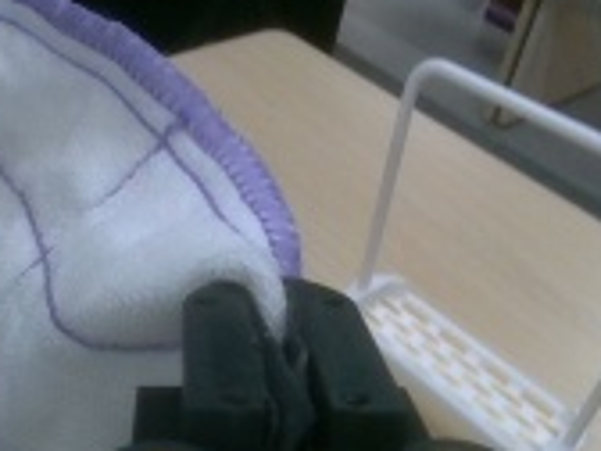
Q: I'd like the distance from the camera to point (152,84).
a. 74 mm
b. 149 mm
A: b
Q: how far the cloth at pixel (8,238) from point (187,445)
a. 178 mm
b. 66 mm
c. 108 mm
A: c
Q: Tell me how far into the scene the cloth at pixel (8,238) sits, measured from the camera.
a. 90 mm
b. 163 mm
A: b
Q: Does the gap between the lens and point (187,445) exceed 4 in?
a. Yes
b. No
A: b
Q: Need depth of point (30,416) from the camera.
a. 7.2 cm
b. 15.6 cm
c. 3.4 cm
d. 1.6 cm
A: b
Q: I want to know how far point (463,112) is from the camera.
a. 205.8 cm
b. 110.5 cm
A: a
